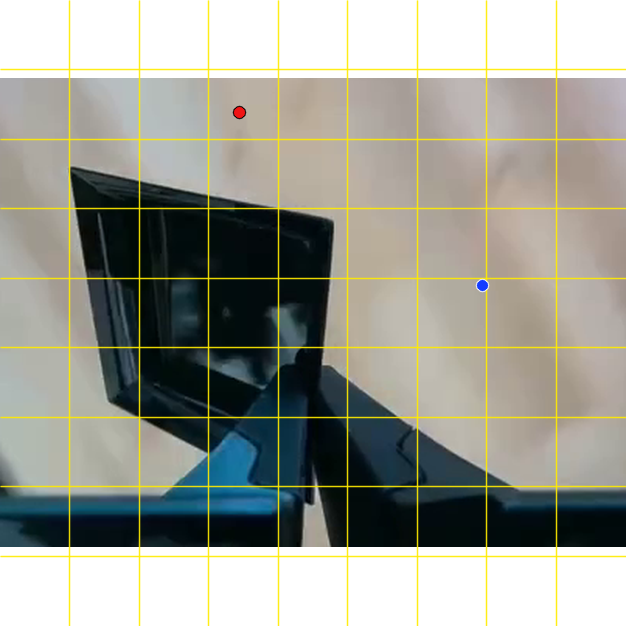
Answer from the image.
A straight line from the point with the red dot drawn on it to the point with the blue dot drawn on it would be 13 cm long.
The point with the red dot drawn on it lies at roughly 22 cm from the camera.
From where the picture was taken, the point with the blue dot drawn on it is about 24 cm away.
